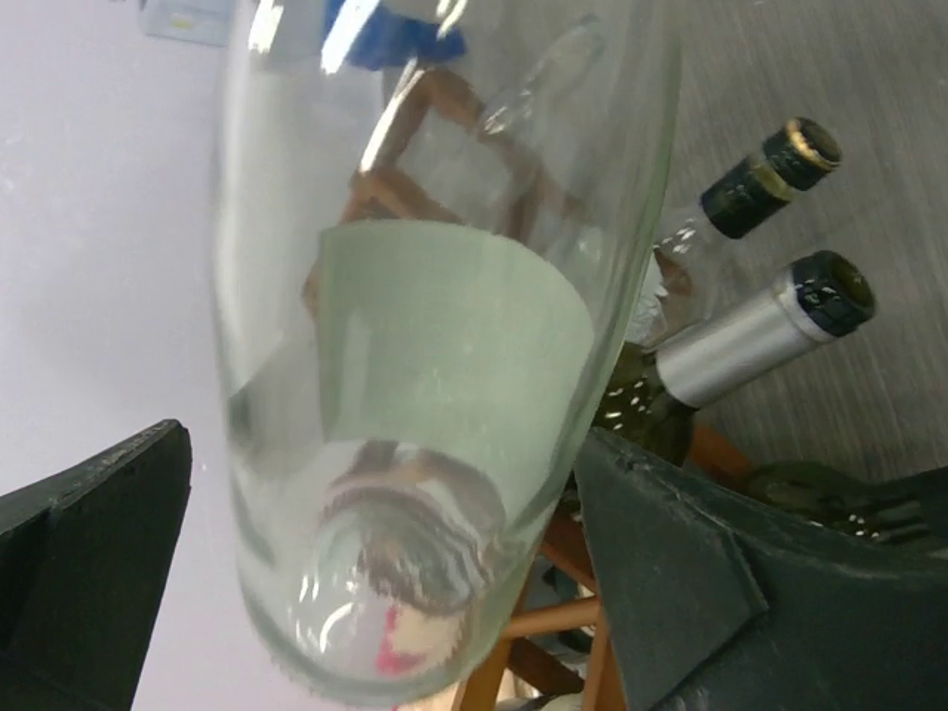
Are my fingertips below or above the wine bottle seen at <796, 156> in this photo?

Below.

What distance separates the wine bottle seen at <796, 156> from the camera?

27.1cm.

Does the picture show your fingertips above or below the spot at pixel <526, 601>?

Above.

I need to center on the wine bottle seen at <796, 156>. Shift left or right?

Right.

